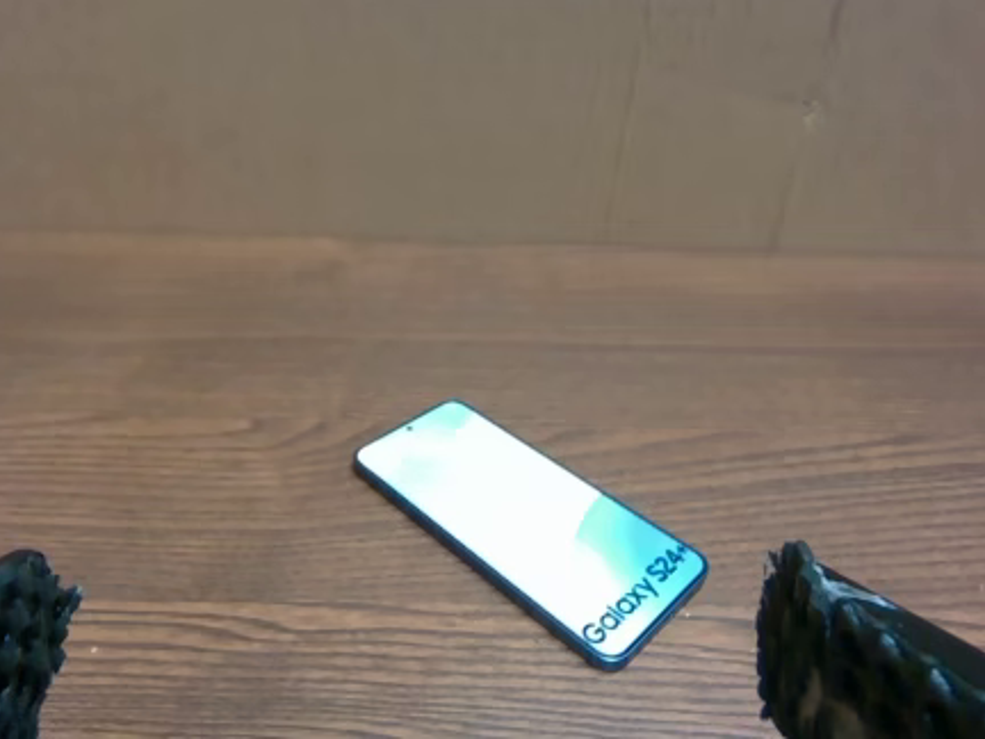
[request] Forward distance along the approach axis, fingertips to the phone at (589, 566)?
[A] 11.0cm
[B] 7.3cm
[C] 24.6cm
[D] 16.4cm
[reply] D
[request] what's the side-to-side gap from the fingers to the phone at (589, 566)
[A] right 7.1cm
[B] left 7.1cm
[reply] A
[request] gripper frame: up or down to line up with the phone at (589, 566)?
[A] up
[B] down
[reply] B
